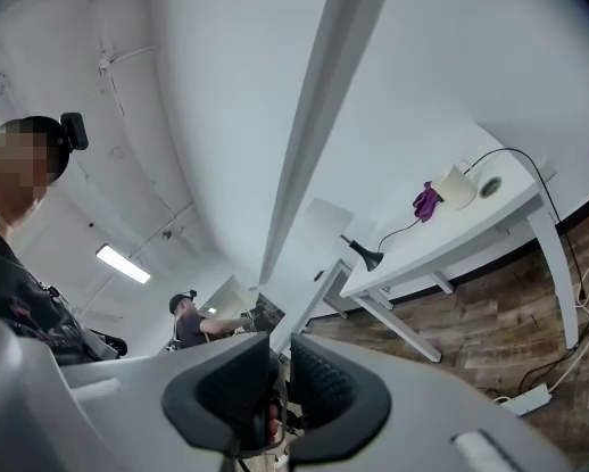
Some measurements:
Input: What's the distance to the spot at <154, 309> from the camera position?
A. 128 centimeters B. 277 centimeters
Output: B.
Input: What's the distance to the spot at <422, 349> from the camera position?
A. 44 centimeters B. 69 centimeters
Output: B.
Input: What's the distance to the spot at <223, 132> from the camera position?
A. 117 centimeters B. 1012 centimeters C. 241 centimeters D. 493 centimeters
Output: A.
Input: What's the distance to the spot at <201, 220> from the camera position?
A. 302 centimeters B. 465 centimeters
Output: A.
Input: What's the distance to the spot at <263, 218> from the camera position?
A. 372 centimeters B. 110 centimeters C. 165 centimeters D. 248 centimeters
Output: C.
